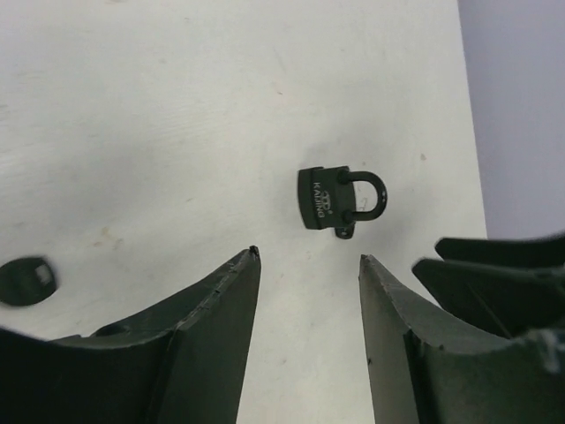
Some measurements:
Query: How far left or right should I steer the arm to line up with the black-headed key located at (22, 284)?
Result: Left 156 millimetres.
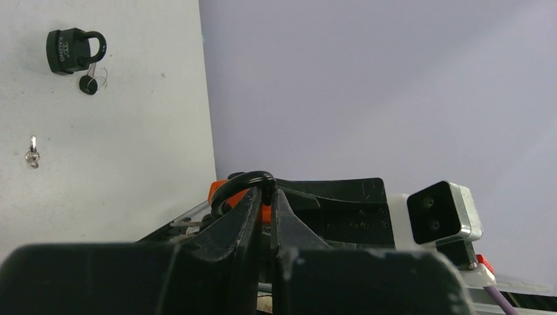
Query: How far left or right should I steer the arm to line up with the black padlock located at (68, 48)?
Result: Left 274 millimetres.
